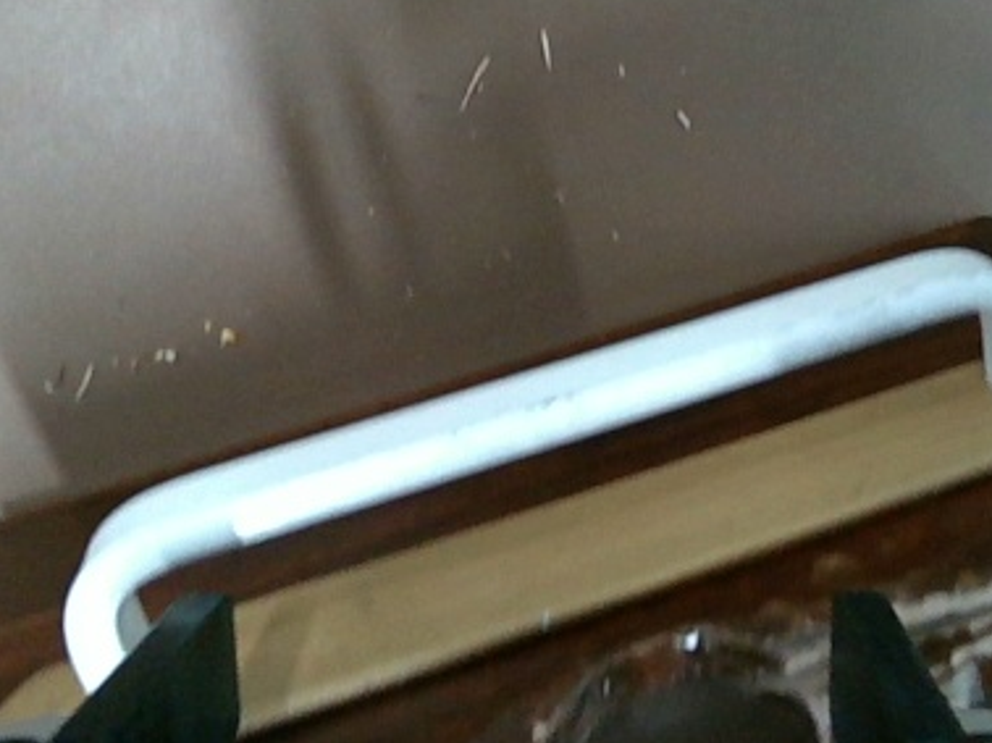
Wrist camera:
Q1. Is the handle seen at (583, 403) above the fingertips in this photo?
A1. yes

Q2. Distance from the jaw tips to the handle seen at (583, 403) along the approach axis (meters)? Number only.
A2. 0.012

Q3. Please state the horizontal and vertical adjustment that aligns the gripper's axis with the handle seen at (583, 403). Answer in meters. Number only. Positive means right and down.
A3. (0.009, -0.036)

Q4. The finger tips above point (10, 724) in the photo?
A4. yes

